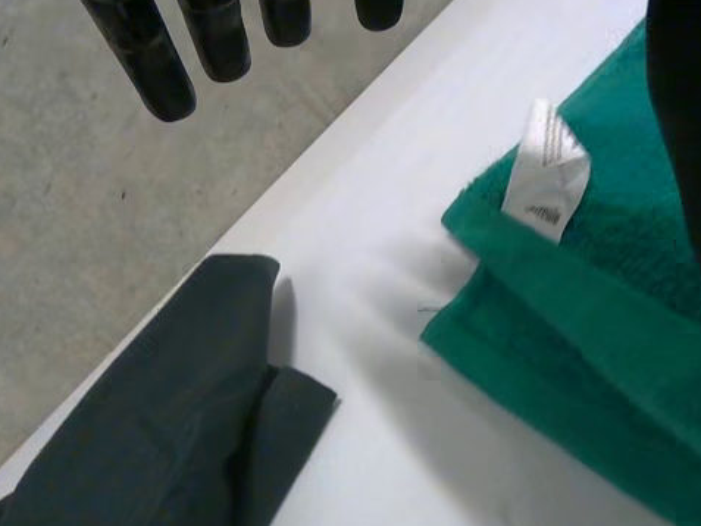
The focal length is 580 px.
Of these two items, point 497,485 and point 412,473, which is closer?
point 497,485

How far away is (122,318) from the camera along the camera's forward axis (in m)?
0.615

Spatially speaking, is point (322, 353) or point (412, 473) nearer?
point (412, 473)

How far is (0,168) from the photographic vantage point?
55.0 centimetres

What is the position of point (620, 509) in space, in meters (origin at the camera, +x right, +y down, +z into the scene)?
(0.061, 0.056, 0.127)

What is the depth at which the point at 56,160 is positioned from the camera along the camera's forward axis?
22.16 inches

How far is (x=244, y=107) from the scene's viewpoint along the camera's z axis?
60.4 centimetres

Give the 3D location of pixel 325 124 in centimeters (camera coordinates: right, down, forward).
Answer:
(-2.7, -15.3, 63.3)

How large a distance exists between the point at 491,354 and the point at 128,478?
14.5cm

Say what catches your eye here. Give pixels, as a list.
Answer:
- white label (545, 171)

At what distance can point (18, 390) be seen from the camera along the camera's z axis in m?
0.601

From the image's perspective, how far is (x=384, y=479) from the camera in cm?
18.9

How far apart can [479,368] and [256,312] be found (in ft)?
0.421

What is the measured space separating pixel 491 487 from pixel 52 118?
0.544 m

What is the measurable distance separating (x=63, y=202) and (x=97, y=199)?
0.030 meters

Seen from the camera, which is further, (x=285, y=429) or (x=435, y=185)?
(x=435, y=185)

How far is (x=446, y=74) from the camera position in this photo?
44.3 cm

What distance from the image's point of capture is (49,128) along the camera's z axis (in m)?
0.554
